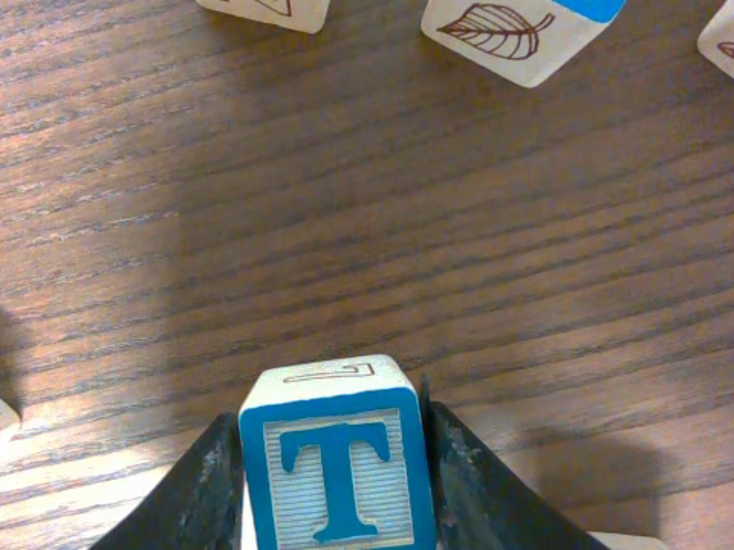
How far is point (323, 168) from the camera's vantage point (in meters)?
0.111

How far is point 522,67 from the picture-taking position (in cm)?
10.7

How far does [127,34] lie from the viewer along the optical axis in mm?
106

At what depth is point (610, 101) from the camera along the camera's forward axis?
4.57 inches

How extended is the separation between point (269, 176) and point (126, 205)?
33 millimetres

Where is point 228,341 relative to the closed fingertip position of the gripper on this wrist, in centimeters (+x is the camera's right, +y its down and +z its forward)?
(-2.2, -1.9, 1.5)

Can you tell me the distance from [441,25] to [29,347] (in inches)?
4.52

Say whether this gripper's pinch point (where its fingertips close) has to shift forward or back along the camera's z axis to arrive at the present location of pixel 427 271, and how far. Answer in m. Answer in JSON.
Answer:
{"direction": "forward", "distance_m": 0.018}

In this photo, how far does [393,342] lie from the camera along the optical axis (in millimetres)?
112

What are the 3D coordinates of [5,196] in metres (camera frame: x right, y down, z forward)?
(-0.082, -0.018, 0.105)

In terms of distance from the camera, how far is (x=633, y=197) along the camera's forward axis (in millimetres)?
117

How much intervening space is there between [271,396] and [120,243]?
0.175ft

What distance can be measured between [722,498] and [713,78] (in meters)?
0.095

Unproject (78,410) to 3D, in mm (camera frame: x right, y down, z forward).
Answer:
(-65, 31, 106)

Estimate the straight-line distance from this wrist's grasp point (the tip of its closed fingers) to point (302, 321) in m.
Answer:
0.029

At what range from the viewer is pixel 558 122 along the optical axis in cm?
11.5

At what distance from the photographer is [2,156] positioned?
0.104 metres

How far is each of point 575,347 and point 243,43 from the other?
101 mm

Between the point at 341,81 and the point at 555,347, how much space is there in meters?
0.077

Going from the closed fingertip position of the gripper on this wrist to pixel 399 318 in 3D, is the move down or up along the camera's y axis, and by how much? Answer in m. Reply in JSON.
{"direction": "up", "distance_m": 0.025}

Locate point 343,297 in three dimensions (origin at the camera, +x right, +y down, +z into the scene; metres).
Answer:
(-0.006, 0.005, 0.111)

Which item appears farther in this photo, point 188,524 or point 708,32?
point 708,32

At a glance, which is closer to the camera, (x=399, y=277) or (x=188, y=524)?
(x=188, y=524)

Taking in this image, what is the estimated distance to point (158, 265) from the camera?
0.108 m

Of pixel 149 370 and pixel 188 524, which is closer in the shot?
pixel 188 524
